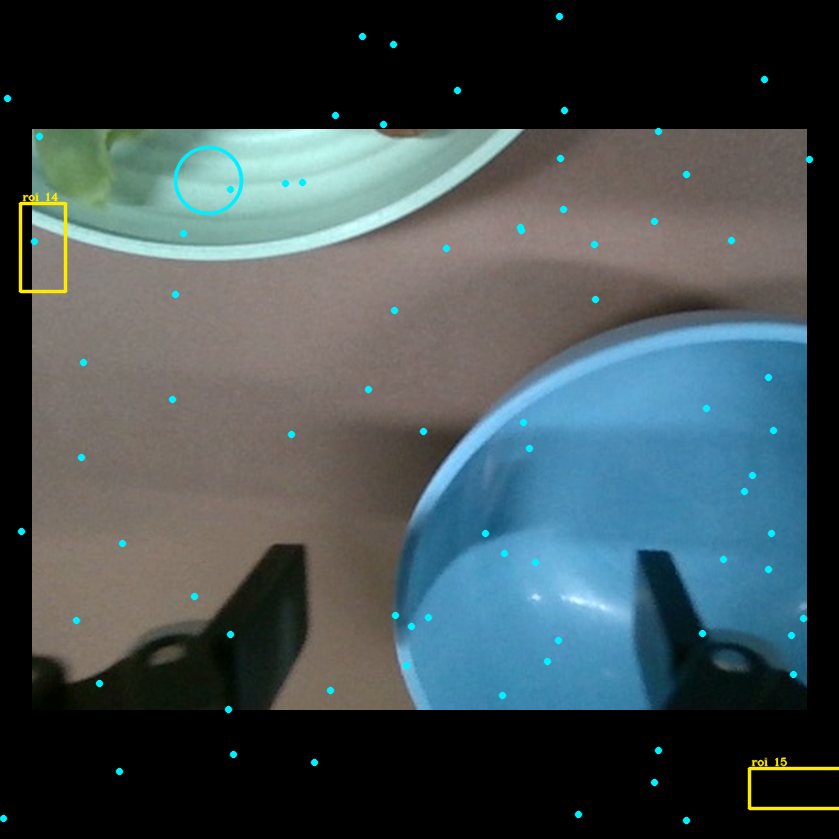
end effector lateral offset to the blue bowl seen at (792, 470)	right 8.2 cm
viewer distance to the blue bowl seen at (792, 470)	18.8 cm
